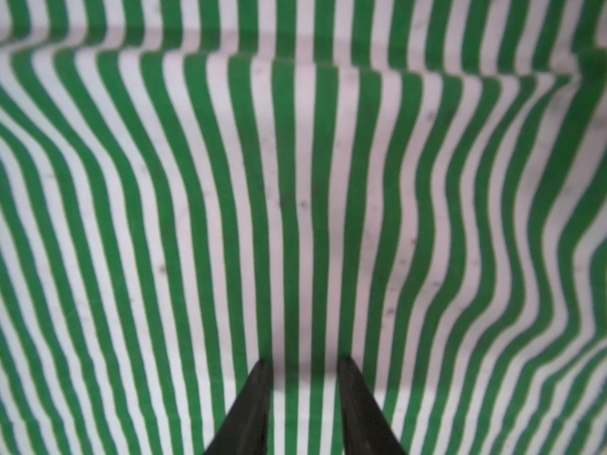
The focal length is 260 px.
camera depth of the point at (18,431)	10.3cm.
the point at (48,72) vs the point at (451,380) closest	The point at (48,72).
the point at (529,378) depth from viewpoint	9.7cm.
the point at (18,431) distance from the point at (529,378)	20.2cm.
the point at (459,40) depth value	6.6cm.
